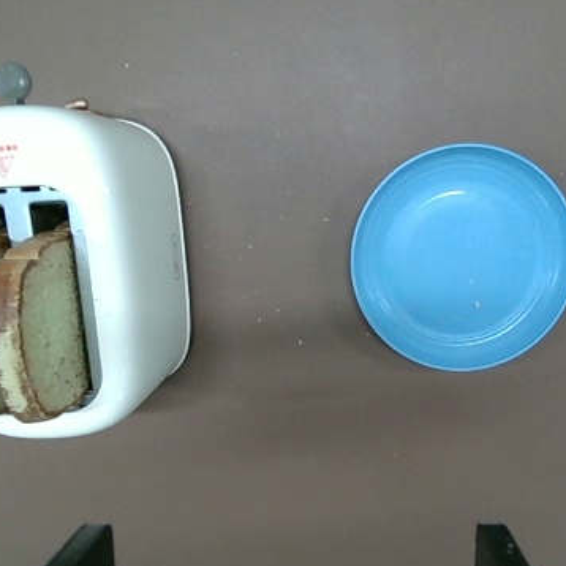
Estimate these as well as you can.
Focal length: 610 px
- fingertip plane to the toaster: 229 millimeters
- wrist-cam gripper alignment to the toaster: Left 188 millimeters and up 128 millimeters
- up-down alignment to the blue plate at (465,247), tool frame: Up 80 millimeters
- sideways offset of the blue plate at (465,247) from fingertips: Right 125 millimeters
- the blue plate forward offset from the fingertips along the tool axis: 391 millimeters
